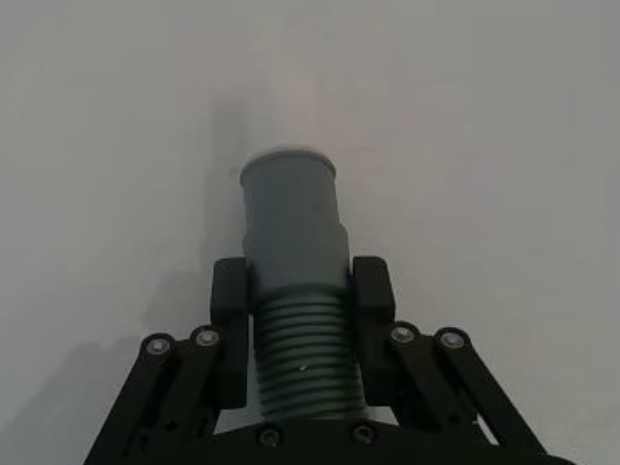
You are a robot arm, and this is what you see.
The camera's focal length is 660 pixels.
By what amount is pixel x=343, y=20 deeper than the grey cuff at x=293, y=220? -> 4.3cm
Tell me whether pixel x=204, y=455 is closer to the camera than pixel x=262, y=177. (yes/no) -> yes
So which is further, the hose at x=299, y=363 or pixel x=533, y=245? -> pixel x=533, y=245
